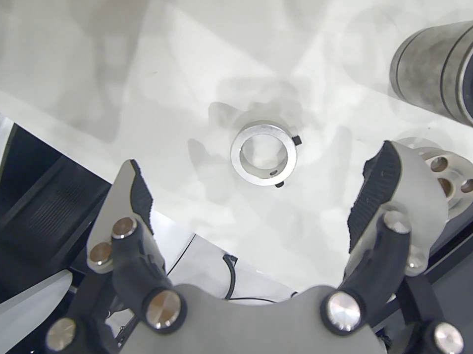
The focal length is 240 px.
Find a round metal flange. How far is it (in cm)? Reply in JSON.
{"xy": [274, 176], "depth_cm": 18.5}
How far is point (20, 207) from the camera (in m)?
0.487
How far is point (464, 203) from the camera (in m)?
0.161
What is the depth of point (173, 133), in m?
0.190
